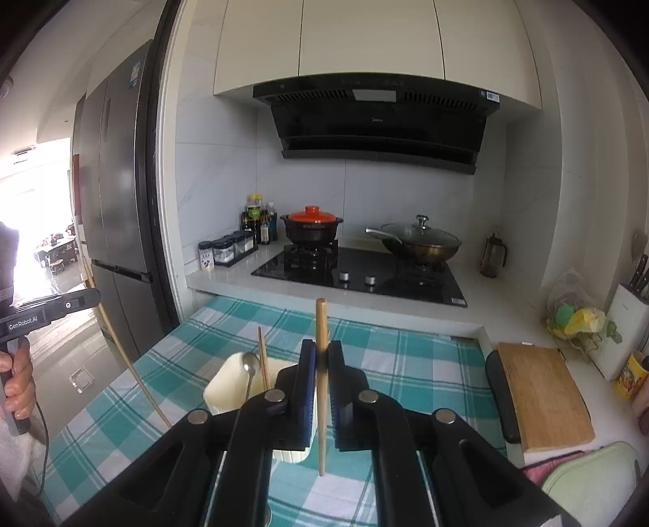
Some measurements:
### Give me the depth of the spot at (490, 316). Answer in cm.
63.8 centimetres

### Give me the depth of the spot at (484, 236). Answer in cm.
100.6 centimetres

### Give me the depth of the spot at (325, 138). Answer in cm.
95.8 centimetres

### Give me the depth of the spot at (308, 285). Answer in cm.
82.0 centimetres

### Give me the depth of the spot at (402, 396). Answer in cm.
47.0 centimetres

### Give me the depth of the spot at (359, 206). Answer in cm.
115.8 centimetres

